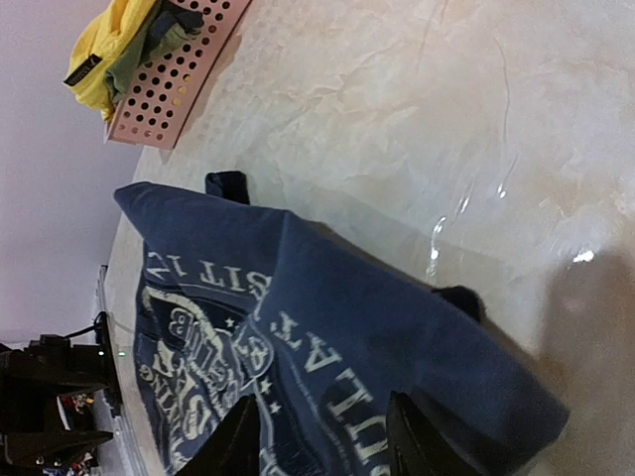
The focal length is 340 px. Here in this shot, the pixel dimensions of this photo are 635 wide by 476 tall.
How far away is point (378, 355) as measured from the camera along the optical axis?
0.349 ft

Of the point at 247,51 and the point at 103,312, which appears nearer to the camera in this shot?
the point at 247,51

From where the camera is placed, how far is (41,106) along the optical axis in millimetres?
381

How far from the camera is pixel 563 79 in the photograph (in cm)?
9.6

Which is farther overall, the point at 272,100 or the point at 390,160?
the point at 272,100

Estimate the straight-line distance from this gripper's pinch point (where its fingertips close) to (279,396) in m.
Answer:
0.05

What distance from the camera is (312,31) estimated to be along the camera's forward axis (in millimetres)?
211

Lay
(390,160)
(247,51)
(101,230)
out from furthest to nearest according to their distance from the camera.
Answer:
(101,230)
(247,51)
(390,160)

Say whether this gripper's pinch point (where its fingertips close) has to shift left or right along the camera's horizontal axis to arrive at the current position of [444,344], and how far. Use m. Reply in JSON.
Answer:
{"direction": "right", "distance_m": 0.036}

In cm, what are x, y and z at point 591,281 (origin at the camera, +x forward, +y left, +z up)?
(8.5, -8.9, -1.4)

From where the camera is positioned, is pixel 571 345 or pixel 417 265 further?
pixel 417 265

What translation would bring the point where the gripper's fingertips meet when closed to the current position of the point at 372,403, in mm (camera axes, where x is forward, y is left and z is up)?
(14, -17, -5)

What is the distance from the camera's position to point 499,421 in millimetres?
79

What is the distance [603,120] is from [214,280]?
0.19 meters

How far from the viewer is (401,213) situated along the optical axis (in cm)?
14.2

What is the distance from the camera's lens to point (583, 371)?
8.1cm

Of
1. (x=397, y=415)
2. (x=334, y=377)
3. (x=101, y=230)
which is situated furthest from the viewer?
(x=101, y=230)

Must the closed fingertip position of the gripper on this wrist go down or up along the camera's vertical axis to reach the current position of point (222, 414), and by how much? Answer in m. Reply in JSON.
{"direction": "down", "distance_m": 0.052}

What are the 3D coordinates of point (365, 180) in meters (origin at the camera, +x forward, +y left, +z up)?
(0.159, -0.022, 0.027)

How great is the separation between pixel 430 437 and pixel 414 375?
32 millimetres

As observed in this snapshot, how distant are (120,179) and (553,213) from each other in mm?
624

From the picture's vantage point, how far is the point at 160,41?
0.25 m

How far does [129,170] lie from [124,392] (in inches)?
14.77

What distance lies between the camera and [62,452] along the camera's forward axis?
162 millimetres

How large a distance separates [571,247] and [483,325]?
1.65 inches

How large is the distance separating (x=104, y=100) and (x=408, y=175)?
316mm

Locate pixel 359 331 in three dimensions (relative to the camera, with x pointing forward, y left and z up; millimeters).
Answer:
(112, -14, -33)
